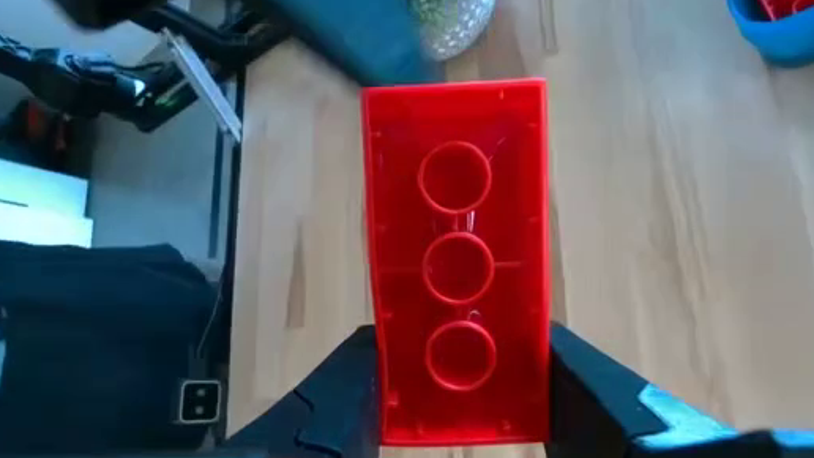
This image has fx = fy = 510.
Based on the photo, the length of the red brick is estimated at 2.5 inches.
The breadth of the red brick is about 1.2 inches.
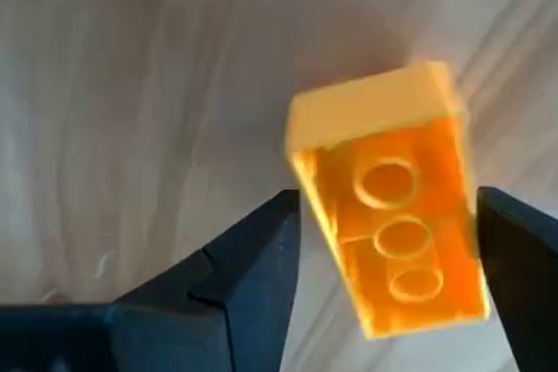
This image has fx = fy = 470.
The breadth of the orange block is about 1.3 inches.
